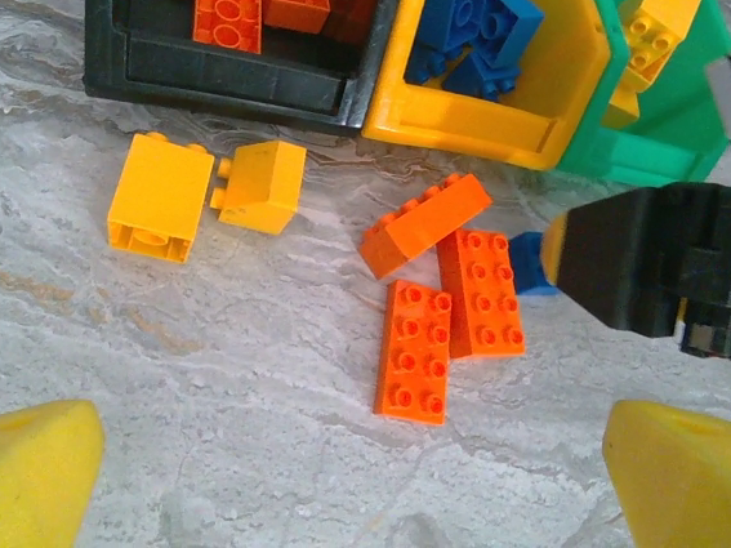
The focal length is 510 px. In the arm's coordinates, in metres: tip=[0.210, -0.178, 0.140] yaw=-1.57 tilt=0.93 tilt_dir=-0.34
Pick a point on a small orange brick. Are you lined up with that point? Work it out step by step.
Small orange brick: pixel (411, 386)
Going straight down, the gripper lands at: (225, 444)
Offset right in the picture ≈ 0.079 m
Offset up in the picture ≈ 0.025 m
Picture right, in the arm's axes = (cos(yaw), sin(yaw)) = (cos(-1.57), sin(-1.57)) = (0.001, -1.000)
Picture up, in the arm's axes = (-sin(yaw), cos(yaw)) = (1.000, 0.001)
Move = offset right * picture right + offset up * picture up = 0.079 * (0.001, -1.000) + 0.025 * (1.000, 0.001) = (0.025, -0.079) m
Goal = tip + move = (0.210, -0.178) + (0.025, -0.079) = (0.235, -0.257) m
Distance to move = sqrt(0.025^2 + (-0.079)^2) = 0.083 m
Lined up (within 0.02 m)? 0.083 >= 0.02, so no
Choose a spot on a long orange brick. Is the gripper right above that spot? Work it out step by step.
Long orange brick: pixel (406, 232)
Going straight down, the gripper lands at: (225, 444)
Offset right in the picture ≈ 0.067 m
Offset up in the picture ≈ 0.089 m
Picture right, in the arm's axes = (cos(yaw), sin(yaw)) = (cos(-1.57), sin(-1.57)) = (0.001, -1.000)
Picture up, in the arm's axes = (-sin(yaw), cos(yaw)) = (1.000, 0.001)
Move = offset right * picture right + offset up * picture up = 0.067 * (0.001, -1.000) + 0.089 * (1.000, 0.001) = (0.089, -0.067) m
Goal = tip + move = (0.210, -0.178) + (0.089, -0.067) = (0.299, -0.245) m
Distance to move = sqrt(0.089^2 + (-0.067)^2) = 0.111 m
Lined up (within 0.02 m)? 0.111 >= 0.02, so no
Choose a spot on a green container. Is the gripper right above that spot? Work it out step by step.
Green container: pixel (676, 142)
Going straight down, the gripper lands at: (225, 444)
Offset right in the picture ≈ 0.274 m
Offset up in the picture ≈ 0.188 m
Picture right, in the arm's axes = (cos(yaw), sin(yaw)) = (cos(-1.57), sin(-1.57)) = (0.001, -1.000)
Picture up, in the arm's axes = (-sin(yaw), cos(yaw)) = (1.000, 0.001)
Move = offset right * picture right + offset up * picture up = 0.274 * (0.001, -1.000) + 0.188 * (1.000, 0.001) = (0.188, -0.274) m
Goal = tip + move = (0.210, -0.178) + (0.188, -0.274) = (0.398, -0.452) m
Distance to move = sqrt(0.188^2 + (-0.274)^2) = 0.332 m
Lined up (within 0.02 m)? 0.332 >= 0.02, so no
